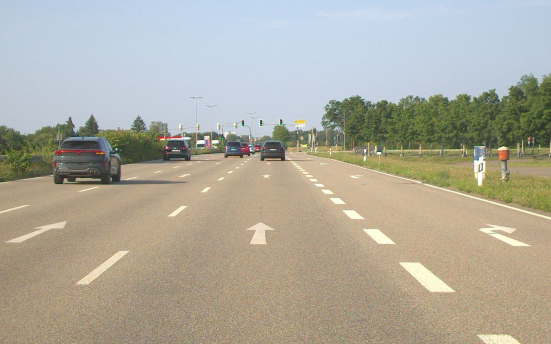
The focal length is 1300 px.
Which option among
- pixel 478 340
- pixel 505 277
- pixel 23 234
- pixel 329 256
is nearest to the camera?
pixel 478 340

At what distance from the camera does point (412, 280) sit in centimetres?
1401

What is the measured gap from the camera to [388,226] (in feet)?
73.1

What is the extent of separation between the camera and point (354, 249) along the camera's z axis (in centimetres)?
1786

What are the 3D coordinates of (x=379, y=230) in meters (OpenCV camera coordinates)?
(1.70, 0.95, 21.33)

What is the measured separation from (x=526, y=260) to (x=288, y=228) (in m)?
6.19

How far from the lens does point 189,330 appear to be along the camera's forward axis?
1037cm

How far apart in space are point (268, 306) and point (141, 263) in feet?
13.6

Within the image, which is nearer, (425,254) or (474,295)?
(474,295)

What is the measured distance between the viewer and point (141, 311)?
37.8ft

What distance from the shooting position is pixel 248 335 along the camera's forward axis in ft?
33.3

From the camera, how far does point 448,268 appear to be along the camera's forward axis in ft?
50.8

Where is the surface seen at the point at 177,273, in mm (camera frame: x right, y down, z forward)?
(-1109, 1134, 14749)

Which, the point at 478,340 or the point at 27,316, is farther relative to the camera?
the point at 27,316

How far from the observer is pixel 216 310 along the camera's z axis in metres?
11.6

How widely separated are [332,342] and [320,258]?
6838 millimetres

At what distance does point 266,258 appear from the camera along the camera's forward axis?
16536mm

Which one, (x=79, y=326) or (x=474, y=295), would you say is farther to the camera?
(x=474, y=295)

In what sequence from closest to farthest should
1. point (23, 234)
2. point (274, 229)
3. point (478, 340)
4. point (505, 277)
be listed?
point (478, 340) < point (505, 277) < point (23, 234) < point (274, 229)

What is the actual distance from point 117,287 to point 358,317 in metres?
3.15

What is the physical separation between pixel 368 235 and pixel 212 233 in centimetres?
248

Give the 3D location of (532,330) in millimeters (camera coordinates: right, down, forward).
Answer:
(2062, 1268, 10480)

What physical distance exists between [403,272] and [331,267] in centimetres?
95
